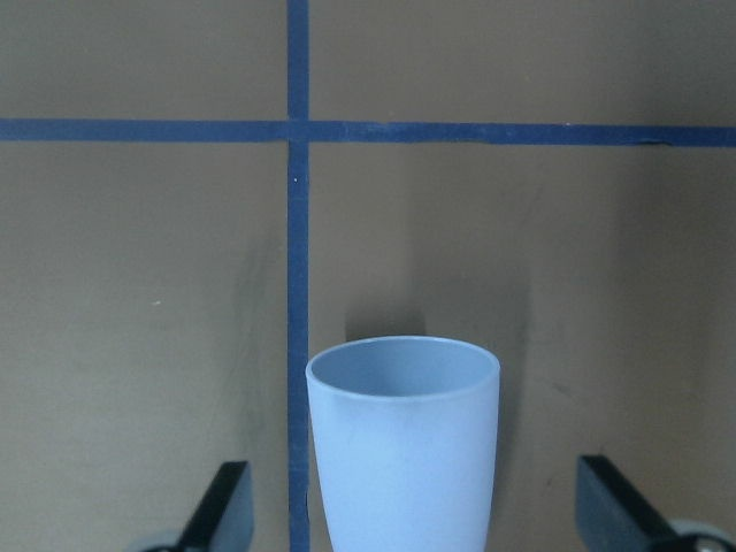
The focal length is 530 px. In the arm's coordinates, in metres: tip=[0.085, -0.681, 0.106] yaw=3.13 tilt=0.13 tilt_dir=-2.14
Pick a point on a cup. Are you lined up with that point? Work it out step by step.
Cup: at (405, 405)
Where the gripper would land: (400, 443)
Error right in the image ≈ 0.002 m
Error up in the image ≈ 0.014 m
Image right, in the arm's axes = (cos(yaw), sin(yaw)) = (cos(3.13), sin(3.13)) = (-1.000, 0.012)
Image up, in the arm's axes = (-sin(yaw), cos(yaw)) = (-0.012, -1.000)
Move = error right · image right + error up · image up = 0.002 · (-1.000, 0.012) + 0.014 · (-0.012, -1.000) = (-0.002, -0.014) m
Target = tip + move = (0.085, -0.681) + (-0.002, -0.014) = (0.083, -0.695) m
Length of the move = √((-0.002)² + (-0.014)²) = 0.014 m
Lined up (within 0.02 m)? 0.014 < 0.02, so yes
